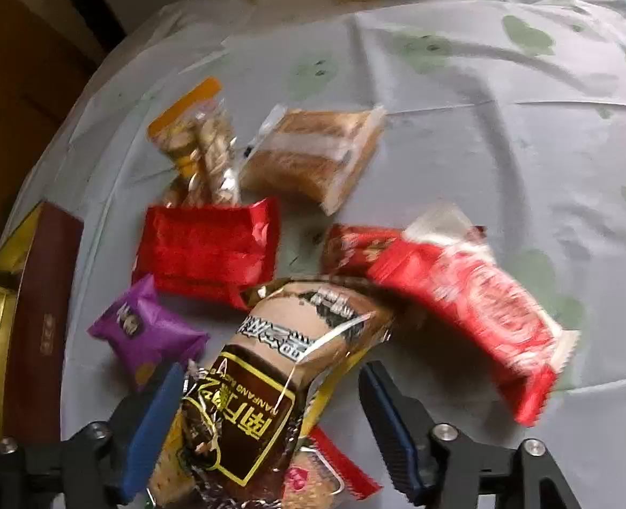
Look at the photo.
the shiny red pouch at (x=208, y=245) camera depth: 17.9 centimetres
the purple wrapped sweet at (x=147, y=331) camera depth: 15.8 centimetres
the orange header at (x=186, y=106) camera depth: 19.1 centimetres
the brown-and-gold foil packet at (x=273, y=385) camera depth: 10.2 centimetres
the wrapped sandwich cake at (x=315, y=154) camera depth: 17.3 centimetres
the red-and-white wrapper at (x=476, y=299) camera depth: 11.6 centimetres
